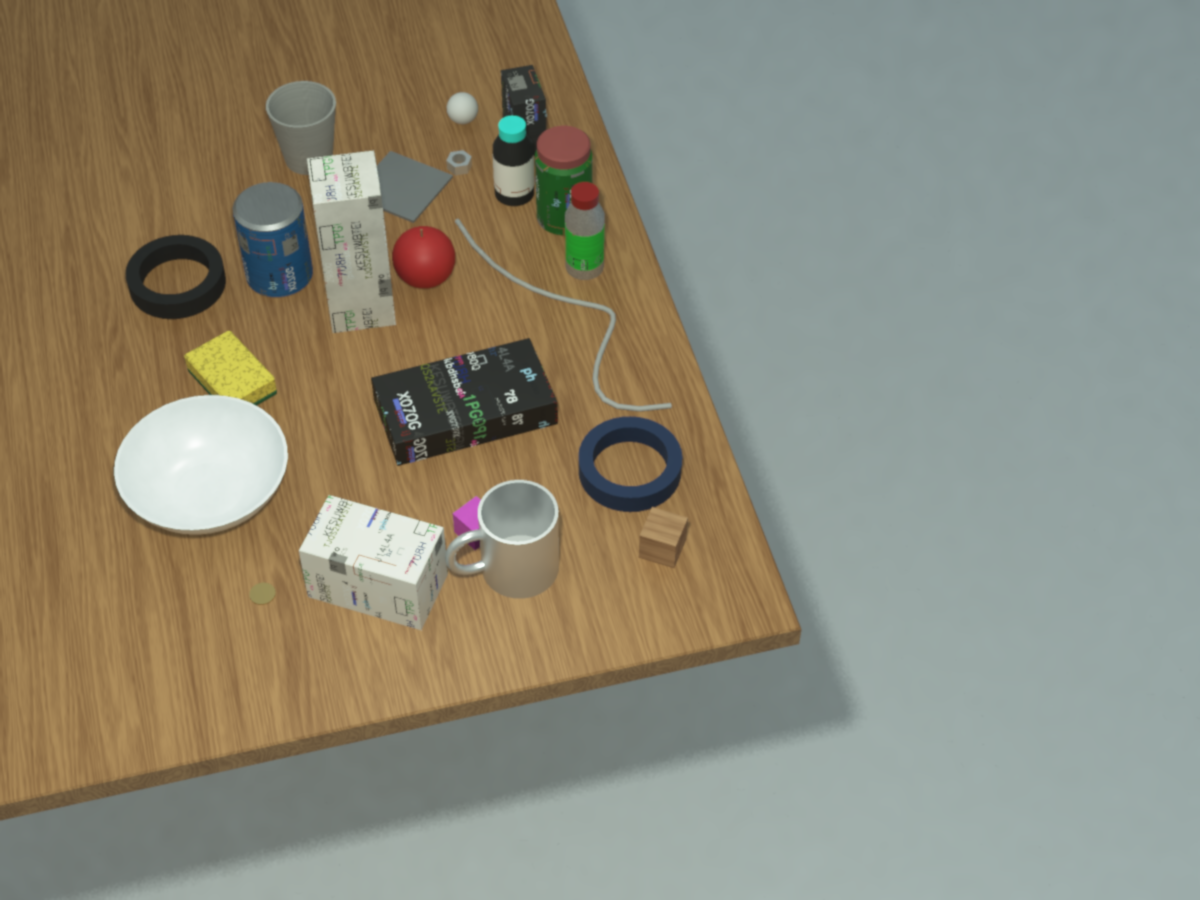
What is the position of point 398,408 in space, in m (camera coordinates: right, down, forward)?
(-0.205, -0.042, 1.942)

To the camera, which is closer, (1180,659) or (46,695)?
(46,695)

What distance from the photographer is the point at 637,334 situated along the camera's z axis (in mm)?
2058

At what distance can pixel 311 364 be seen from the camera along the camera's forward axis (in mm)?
2028

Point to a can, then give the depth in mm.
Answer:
(273,239), 2014 mm

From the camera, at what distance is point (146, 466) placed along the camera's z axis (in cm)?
191.4

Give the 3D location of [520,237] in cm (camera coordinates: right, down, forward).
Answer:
(-9.0, -24.0, 214.9)

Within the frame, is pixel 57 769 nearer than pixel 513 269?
Yes

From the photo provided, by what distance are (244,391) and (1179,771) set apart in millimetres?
1445

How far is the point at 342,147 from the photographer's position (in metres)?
2.240

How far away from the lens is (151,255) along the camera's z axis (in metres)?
2.099

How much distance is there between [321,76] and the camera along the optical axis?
2.319 metres

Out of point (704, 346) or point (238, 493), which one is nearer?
point (238, 493)

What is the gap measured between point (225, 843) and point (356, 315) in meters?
0.888

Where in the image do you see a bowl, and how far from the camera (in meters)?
[201, 464], 1.937 meters

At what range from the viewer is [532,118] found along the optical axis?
86.08 inches

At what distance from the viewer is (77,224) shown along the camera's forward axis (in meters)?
2.157

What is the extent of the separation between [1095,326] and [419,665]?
5.719 ft

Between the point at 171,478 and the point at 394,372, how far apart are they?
25.0 cm
